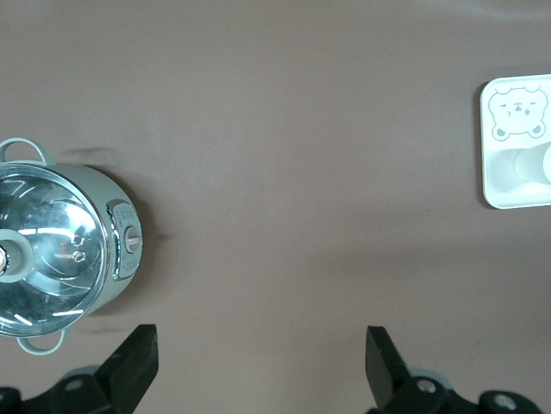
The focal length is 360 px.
The pot at [53, 255]: less than 0.3m from camera? (yes/no)
=> No
The spot at [76, 63]: less than 1m from camera? (yes/no)
=> Yes
The spot at [105, 389]: less than 0.055m from camera? (yes/no)
=> No
The spot at [177, 285]: less than 0.3m from camera? (yes/no)
=> No
The spot at [9, 10]: less than 0.4m from camera? (yes/no)
=> No
